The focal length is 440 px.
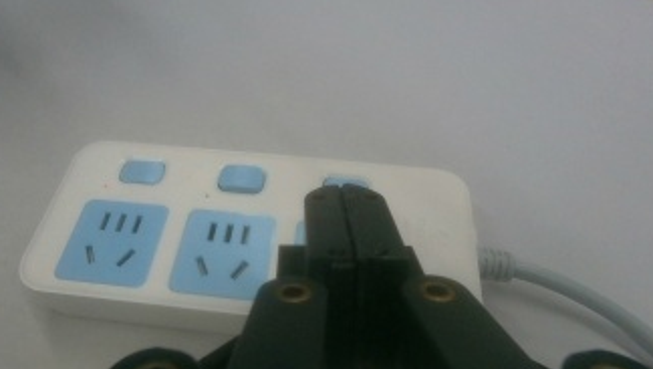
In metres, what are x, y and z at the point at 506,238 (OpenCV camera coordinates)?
(0.081, 0.025, 0.203)

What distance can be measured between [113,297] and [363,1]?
9.86 inches

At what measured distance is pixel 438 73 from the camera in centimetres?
26.6

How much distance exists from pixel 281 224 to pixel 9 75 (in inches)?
8.15

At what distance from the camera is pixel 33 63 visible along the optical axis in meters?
0.256

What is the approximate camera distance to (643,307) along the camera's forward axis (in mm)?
187

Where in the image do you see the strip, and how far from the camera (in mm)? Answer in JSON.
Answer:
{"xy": [180, 242], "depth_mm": 159}

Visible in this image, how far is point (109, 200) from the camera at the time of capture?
0.169 meters

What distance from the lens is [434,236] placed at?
167mm

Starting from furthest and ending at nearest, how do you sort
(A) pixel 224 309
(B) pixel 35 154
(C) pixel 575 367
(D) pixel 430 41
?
(D) pixel 430 41
(B) pixel 35 154
(A) pixel 224 309
(C) pixel 575 367

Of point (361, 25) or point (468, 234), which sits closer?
point (468, 234)

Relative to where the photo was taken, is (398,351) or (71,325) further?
(71,325)

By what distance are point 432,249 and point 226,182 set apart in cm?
8.3

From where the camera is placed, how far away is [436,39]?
0.285 metres

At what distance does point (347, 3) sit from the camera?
11.98 inches

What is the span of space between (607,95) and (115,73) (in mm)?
287

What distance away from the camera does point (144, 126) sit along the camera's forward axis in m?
0.231

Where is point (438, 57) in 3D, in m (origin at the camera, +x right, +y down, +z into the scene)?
(0.068, -0.078, 0.274)

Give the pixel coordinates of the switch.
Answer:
[353,180]
